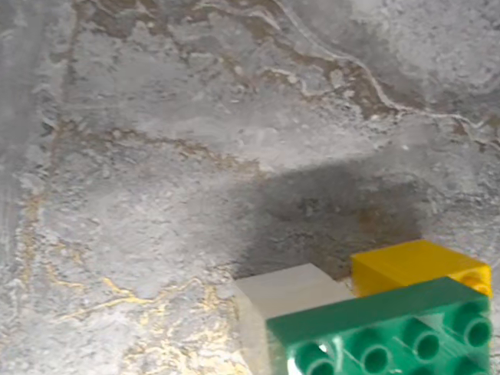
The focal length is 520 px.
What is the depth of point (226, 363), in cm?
20.5
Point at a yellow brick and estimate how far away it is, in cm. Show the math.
Location: (403, 265)
Edges: (352, 268), (490, 267)
Size in pixels = √((490 - 352)² + (268 - 267)²) = 138 px
Actual size ≈ 4.6 cm
Depth = focal length × actual size / size in pixels = 520 × 4.6 / 138 = 17.3 cm
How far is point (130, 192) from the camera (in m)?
0.18
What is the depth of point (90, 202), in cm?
18.0
